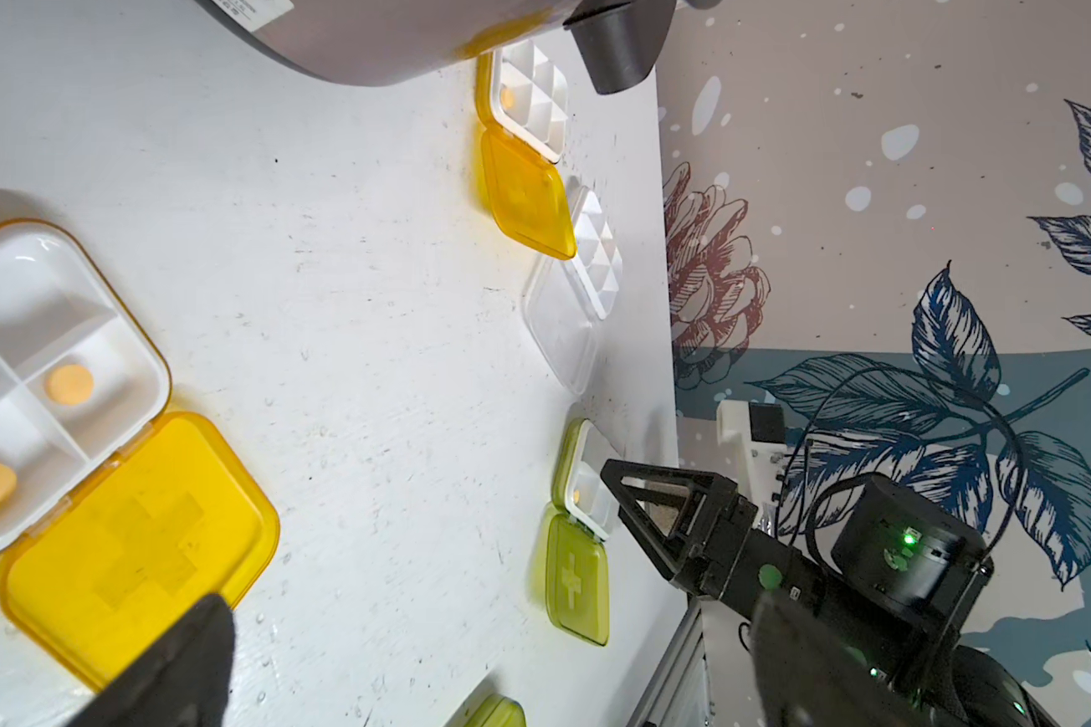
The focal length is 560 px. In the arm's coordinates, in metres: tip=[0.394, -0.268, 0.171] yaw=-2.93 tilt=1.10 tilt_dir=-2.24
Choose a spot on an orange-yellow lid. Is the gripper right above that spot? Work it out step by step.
Orange-yellow lid: at (166, 531)
Going straight down, the gripper lands at: (93, 507)
Error right in the picture ≈ 0.024 m
Error up in the picture ≈ -0.012 m
Picture right, in the arm's axes = (cos(yaw), sin(yaw)) = (cos(-2.93), sin(-2.93)) = (-0.978, -0.210)
Picture up, in the arm's axes = (-sin(yaw), cos(yaw)) = (0.210, -0.978)
Move = error right × picture right + error up × picture up = 0.024 × (-0.978, -0.210) + (-0.012) × (0.210, -0.978) = (-0.026, 0.007) m
Goal = tip + move = (0.394, -0.268) + (-0.026, 0.007) = (0.368, -0.261) m
Length of the move = √((-0.026)² + 0.007²) = 0.027 m
Lined up (within 0.02 m)? 0.027 ≥ 0.02, so no
